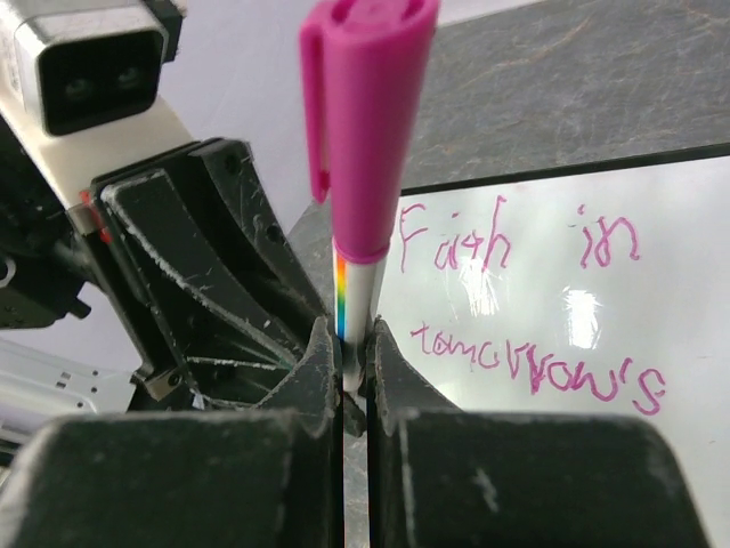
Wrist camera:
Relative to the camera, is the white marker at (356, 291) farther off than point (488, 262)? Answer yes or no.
No
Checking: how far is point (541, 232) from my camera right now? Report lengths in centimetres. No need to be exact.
About 26 cm
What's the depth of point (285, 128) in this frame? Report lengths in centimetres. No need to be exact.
About 80 cm
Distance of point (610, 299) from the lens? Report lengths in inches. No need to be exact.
About 9 in
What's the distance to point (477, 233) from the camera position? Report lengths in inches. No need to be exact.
About 11 in
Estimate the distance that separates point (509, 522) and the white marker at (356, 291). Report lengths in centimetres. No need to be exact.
About 6 cm
